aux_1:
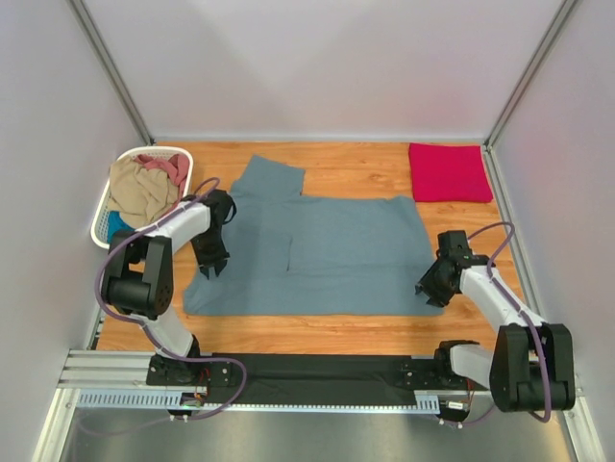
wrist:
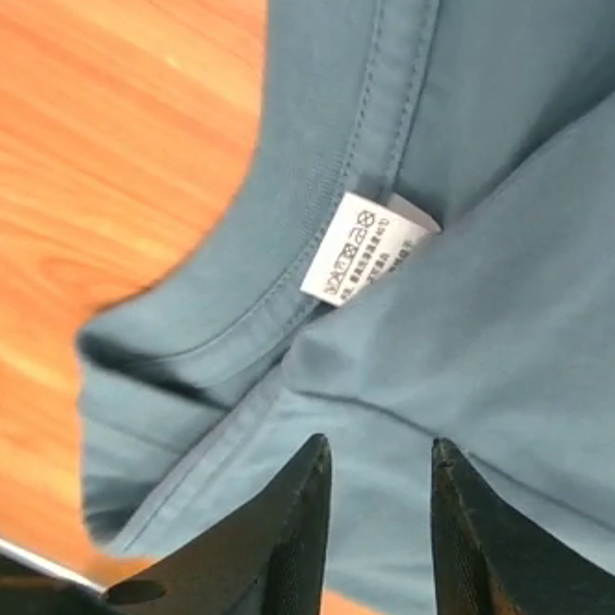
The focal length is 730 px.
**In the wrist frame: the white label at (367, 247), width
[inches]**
0.6 inches wide.

